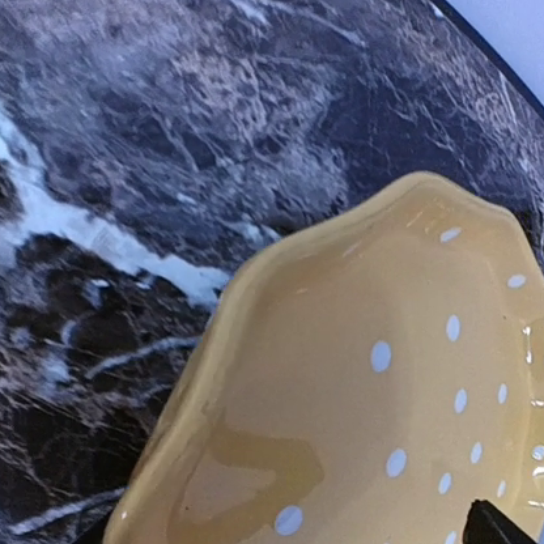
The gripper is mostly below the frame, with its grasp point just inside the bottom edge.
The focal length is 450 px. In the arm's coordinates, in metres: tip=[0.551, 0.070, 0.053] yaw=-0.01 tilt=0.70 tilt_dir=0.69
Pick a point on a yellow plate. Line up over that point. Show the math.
Yellow plate: at (372, 386)
Going straight down, the gripper lands at: (259, 491)
Offset right in the image ≈ 0.039 m
Offset up in the image ≈ 0.025 m
Image right, in the arm's axes = (cos(yaw), sin(yaw)) = (cos(-0.01), sin(-0.01)) = (1.000, -0.010)
Image up, in the arm's axes = (-sin(yaw), cos(yaw)) = (0.010, 1.000)
Move = offset right * image right + offset up * image up = 0.039 * (1.000, -0.010) + 0.025 * (0.010, 1.000) = (0.039, 0.025) m
Goal = tip + move = (0.551, 0.070) + (0.039, 0.025) = (0.590, 0.095) m
Length of the move = sqrt(0.039^2 + 0.025^2) = 0.046 m
Lined up before moving (within 0.02 m)? 0.046 >= 0.02, so no
